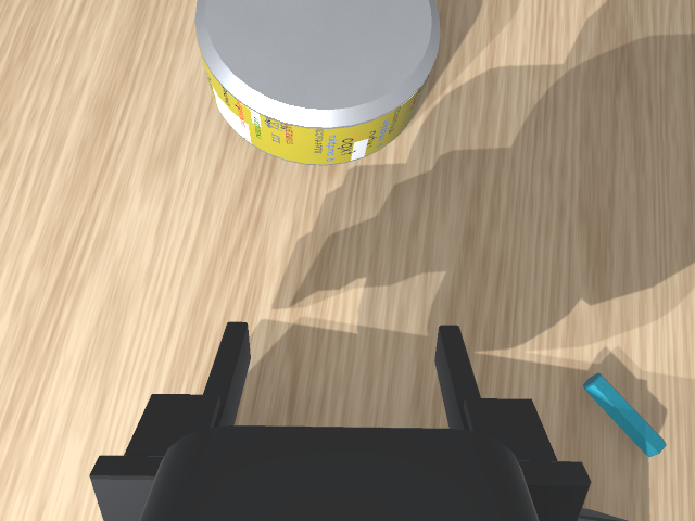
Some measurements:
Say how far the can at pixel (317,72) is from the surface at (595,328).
Approximately 13.3 cm
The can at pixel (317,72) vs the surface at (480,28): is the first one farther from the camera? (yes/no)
No
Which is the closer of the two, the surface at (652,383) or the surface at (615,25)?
The surface at (652,383)
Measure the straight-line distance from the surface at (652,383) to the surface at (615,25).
Approximately 15.4 cm
